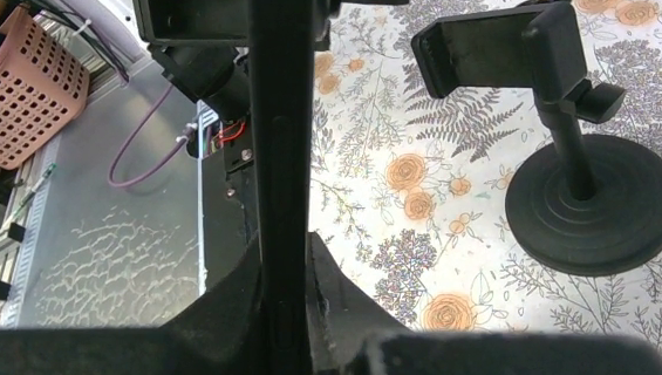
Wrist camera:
- I need to know: is the pink basket at 19,83 over 70 inches from the camera?
A) Yes
B) No
- B
- I need to know: is the spot at 8,99 over 10 inches from the camera?
A) Yes
B) No
- A
- I need to know: is the stand at 573,143 over 5.3 inches from the camera?
A) No
B) Yes
- B
- I need to know: is the phone at 281,102 over 2 inches from the camera?
A) Yes
B) No
- A
- I need to know: is the spot at 108,121 over 10 inches from the camera?
A) Yes
B) No
- A
- I need to know: is the spot at 574,188 over 30 inches from the camera?
A) No
B) Yes
- A
- Range to the spot at 111,314?
A) 13.5 inches
B) 23.4 inches
- B
